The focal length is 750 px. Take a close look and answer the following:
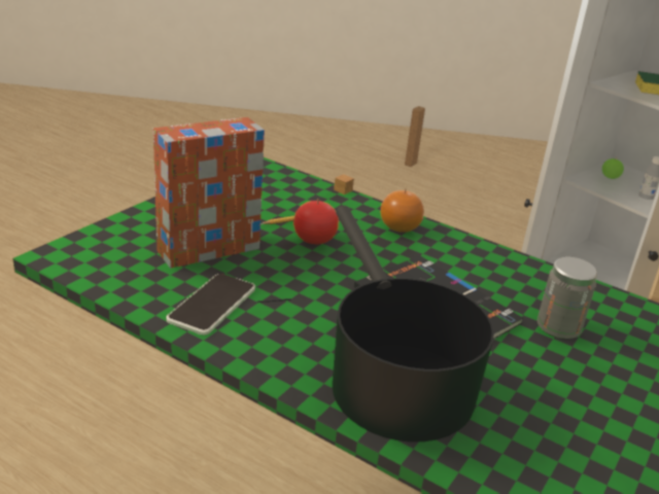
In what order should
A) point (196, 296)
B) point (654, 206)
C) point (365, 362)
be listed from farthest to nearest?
point (654, 206), point (196, 296), point (365, 362)

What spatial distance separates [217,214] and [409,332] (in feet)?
1.218

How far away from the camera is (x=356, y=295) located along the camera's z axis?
1003mm

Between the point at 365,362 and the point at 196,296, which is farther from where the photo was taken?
the point at 196,296

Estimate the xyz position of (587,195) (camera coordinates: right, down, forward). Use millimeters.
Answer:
(873, -176, 2494)

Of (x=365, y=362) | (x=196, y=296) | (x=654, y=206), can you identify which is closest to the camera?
(x=365, y=362)

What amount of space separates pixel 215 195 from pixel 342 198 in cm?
36.2

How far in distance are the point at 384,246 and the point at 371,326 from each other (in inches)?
12.14

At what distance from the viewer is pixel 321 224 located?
127.8cm

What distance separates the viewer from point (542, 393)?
101.7 cm

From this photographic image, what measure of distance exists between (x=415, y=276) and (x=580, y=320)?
0.897 feet

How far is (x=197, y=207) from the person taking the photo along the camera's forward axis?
3.895ft

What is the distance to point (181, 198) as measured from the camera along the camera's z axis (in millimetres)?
1165

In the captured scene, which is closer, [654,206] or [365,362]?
[365,362]

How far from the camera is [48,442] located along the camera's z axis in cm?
205.7

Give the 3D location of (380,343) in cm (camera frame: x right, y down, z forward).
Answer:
(7.3, 13.9, 107.5)

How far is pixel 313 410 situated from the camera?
0.955 metres

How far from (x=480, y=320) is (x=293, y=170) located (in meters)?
0.713

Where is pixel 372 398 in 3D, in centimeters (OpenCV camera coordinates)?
(5.2, 18.3, 90.2)

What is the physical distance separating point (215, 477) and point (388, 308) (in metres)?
1.144

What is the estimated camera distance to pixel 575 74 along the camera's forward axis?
1974 millimetres

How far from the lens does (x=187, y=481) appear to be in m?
1.973
